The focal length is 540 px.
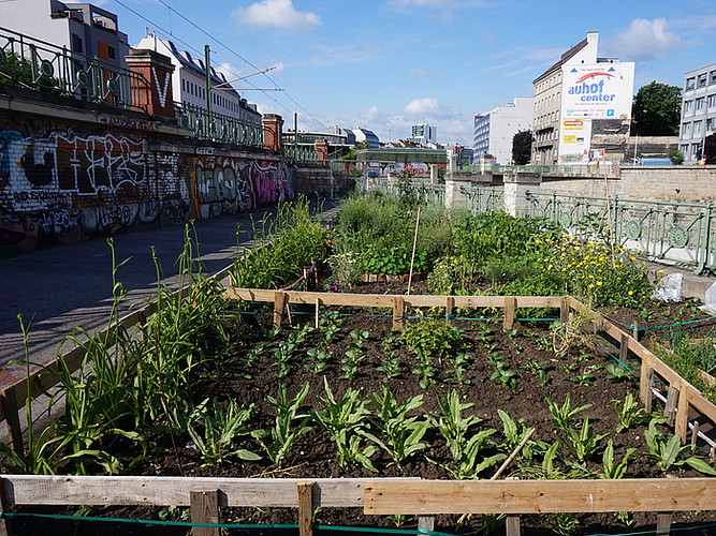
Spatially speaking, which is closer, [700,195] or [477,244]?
[477,244]

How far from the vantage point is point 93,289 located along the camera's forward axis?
8594mm

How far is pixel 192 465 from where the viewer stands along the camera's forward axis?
3342 millimetres

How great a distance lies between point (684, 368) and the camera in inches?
177

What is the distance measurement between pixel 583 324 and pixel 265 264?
4027mm

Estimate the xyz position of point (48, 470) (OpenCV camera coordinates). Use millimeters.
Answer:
(-1683, 1102, 2938)

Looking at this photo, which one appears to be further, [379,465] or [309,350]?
[309,350]

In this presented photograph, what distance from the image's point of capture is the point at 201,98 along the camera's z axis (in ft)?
240

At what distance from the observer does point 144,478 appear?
2561 millimetres

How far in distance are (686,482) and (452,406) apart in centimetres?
145

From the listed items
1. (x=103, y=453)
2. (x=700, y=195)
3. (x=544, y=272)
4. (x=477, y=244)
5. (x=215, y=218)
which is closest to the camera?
(x=103, y=453)

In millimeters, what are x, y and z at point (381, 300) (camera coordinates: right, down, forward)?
(258, 358, 5906)

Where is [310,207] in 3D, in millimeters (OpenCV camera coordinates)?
(-2666, -3423, 30453)

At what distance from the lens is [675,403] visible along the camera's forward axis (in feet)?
13.4

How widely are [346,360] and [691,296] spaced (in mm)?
5035

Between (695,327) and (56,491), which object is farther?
(695,327)

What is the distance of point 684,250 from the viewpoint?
8.83 metres

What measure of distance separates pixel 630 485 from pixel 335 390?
2.45 meters

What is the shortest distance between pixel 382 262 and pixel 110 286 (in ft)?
14.8

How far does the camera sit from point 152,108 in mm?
16844

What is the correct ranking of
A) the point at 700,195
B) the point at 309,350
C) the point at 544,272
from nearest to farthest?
the point at 309,350, the point at 544,272, the point at 700,195

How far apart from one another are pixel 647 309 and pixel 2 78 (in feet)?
42.2

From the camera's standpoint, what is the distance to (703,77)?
69.3 m
